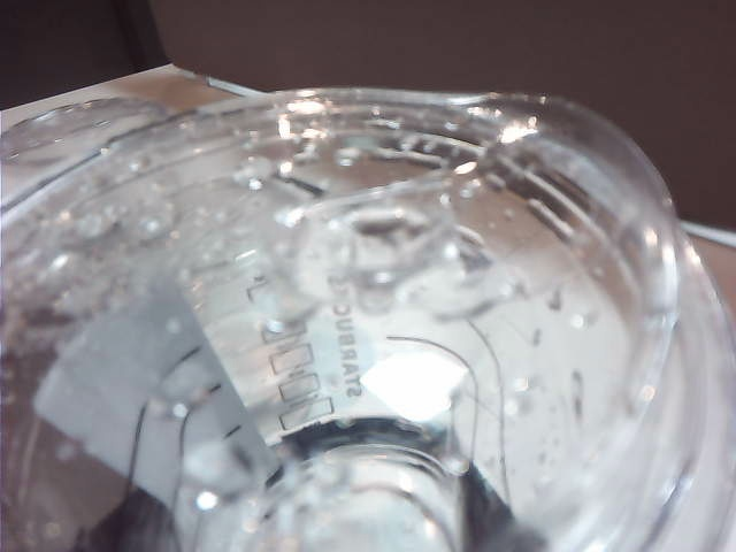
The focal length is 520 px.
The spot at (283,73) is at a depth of 27.7 inches.
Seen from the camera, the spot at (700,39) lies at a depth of 13.4 inches.
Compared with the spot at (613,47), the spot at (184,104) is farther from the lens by 18.0 inches.
